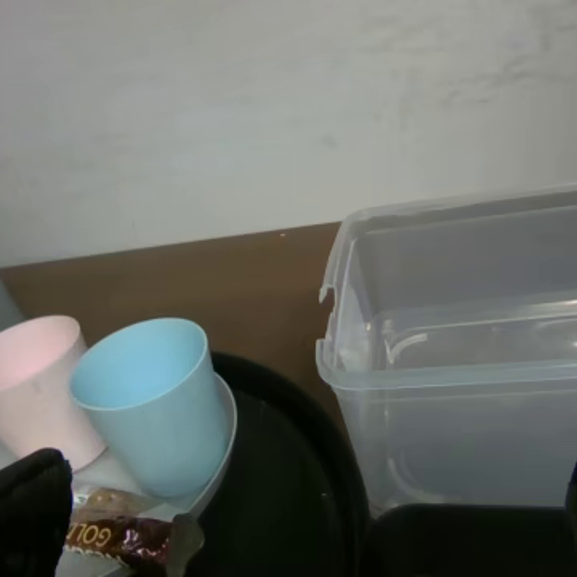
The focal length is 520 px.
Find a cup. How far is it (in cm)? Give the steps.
Location: (145, 382)
Endpoints: (129, 327), (172, 496)
Apparent span = √((172 − 129)² + (496 − 327)²) = 174 px
Actual span ≈ 10.1 cm
Depth = focal length × actual span / apparent span = 520 × 10.1 / 174 = 30.2 cm
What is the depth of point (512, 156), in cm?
57.3
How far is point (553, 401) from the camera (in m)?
0.215
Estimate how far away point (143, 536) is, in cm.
23.8
